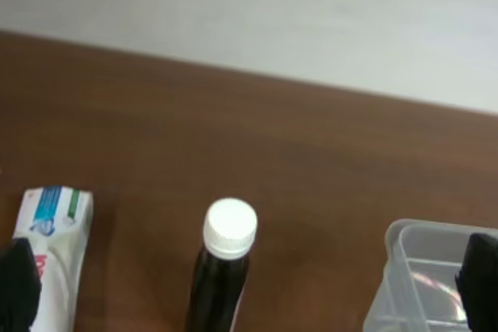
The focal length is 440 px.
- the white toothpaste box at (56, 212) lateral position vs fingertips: Left 147 millimeters
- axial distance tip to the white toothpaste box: 185 millimeters
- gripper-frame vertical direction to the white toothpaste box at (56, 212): Down
